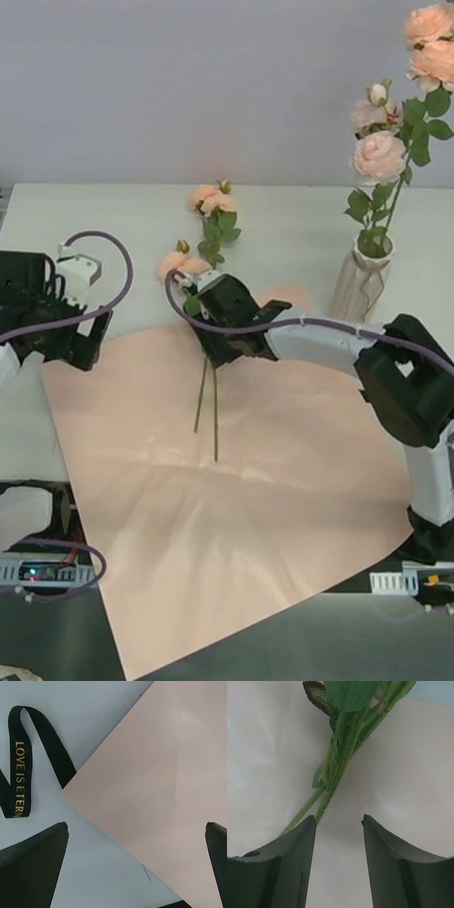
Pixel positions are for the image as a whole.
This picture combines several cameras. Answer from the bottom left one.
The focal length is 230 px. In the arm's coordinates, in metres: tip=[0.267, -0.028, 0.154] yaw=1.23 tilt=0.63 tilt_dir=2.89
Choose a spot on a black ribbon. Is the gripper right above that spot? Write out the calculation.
Black ribbon: pixel (18, 767)
Spot straight below the gripper: (145, 784)
Offset right in the picture: about -0.154 m
Offset up in the picture: about 0.023 m
Picture right, in the arm's axes = (cos(yaw), sin(yaw)) = (cos(1.23), sin(1.23)) = (0.334, 0.942)
Picture up, in the arm's axes = (-sin(yaw), cos(yaw)) = (-0.942, 0.334)
Move = offset right * picture right + offset up * picture up = -0.154 * (0.334, 0.942) + 0.023 * (-0.942, 0.334) = (-0.073, -0.137) m
Target = tip + move = (0.267, -0.028) + (-0.073, -0.137) = (0.194, -0.165) m
Distance to move = sqrt((-0.073)^2 + (-0.137)^2) = 0.155 m
Lined up (within 0.02 m)? 0.155 >= 0.02, so no
